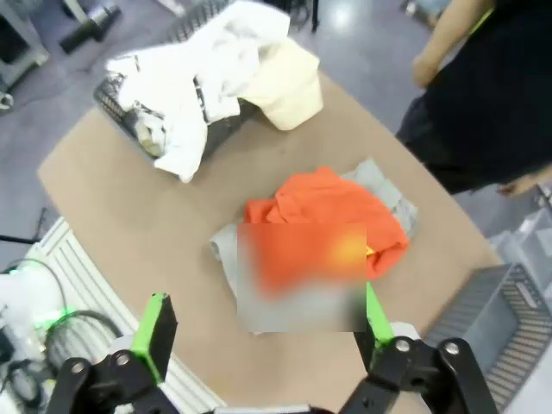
The spot at pixel <407, 153> is at a depth of 58.3 centimetres.
The spot at pixel <476, 198> is at a depth of 150.5 centimetres.
The spot at pixel <116, 400> is at a depth of 8.5 centimetres.
The spot at pixel <142, 248> is at a depth of 53.8 centimetres.
The spot at pixel <374, 338> is at a depth of 9.8 centimetres.
The spot at pixel <376, 238> is at a depth of 47.9 centimetres.
